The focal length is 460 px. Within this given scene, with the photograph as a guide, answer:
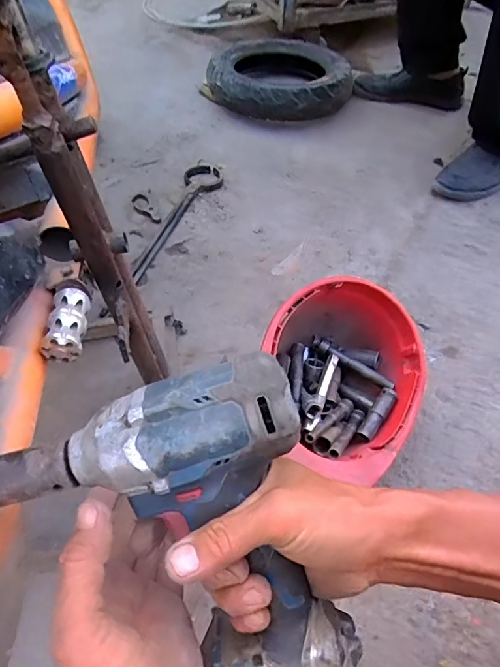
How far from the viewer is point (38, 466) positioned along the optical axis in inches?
10.17

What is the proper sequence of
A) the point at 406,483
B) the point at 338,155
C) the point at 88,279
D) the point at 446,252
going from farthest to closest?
the point at 338,155 → the point at 446,252 → the point at 406,483 → the point at 88,279

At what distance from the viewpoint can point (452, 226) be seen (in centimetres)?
92.7

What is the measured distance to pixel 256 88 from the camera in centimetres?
102.7

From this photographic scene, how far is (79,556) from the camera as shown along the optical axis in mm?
233

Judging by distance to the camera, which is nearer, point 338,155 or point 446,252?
point 446,252

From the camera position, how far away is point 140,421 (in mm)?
244

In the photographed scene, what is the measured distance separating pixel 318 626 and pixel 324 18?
139.1cm

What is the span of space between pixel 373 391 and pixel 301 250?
335mm

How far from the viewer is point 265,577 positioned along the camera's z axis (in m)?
0.264

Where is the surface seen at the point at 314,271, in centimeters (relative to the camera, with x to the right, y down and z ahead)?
(11.9, -11.4, 85.9)

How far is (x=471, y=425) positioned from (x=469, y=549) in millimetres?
440

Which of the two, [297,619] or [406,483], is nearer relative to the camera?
[297,619]

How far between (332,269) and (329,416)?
0.346 meters

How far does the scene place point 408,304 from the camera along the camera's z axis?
80.6cm

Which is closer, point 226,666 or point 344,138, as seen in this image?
point 226,666

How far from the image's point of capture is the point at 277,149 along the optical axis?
3.421 feet

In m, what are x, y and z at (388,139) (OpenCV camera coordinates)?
(0.314, -0.442, 1.056)

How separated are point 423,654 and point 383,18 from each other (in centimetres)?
135.6

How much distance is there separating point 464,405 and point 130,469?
58.7 cm

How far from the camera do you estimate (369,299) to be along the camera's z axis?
639 mm

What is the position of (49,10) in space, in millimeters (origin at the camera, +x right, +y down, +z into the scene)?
(-283, -456, 655)

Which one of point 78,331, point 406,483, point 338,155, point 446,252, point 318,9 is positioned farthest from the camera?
point 318,9
